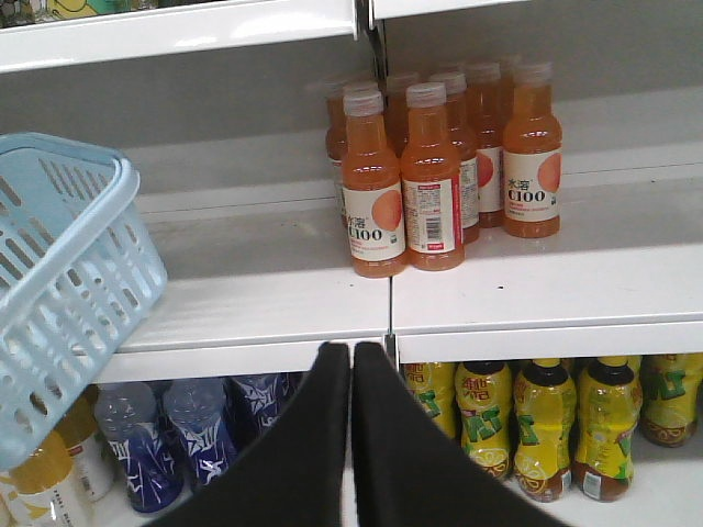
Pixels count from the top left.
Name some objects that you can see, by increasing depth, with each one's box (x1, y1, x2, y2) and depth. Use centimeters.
light blue plastic basket: [0, 134, 167, 470], 47.0 cm
orange juice bottle: [401, 82, 465, 270], 55.1 cm
orange juice bottle: [343, 89, 408, 278], 55.7 cm
yellow beverage bottle: [572, 356, 643, 502], 58.3 cm
yellow beverage bottle: [514, 358, 577, 502], 59.4 cm
orange juice bottle: [429, 71, 479, 245], 59.5 cm
orange juice bottle: [503, 63, 562, 238], 59.6 cm
yellow beverage bottle: [455, 361, 512, 479], 62.5 cm
orange juice bottle: [386, 71, 420, 158], 62.7 cm
orange juice bottle: [466, 63, 503, 228], 62.8 cm
orange juice bottle: [499, 54, 522, 125], 63.1 cm
yellow beverage bottle: [10, 431, 93, 527], 63.6 cm
dark blue bottle: [94, 382, 183, 513], 65.3 cm
yellow beverage bottle: [640, 352, 703, 447], 65.9 cm
yellow beverage bottle: [403, 362, 457, 439], 66.8 cm
yellow beverage bottle: [55, 396, 115, 502], 69.9 cm

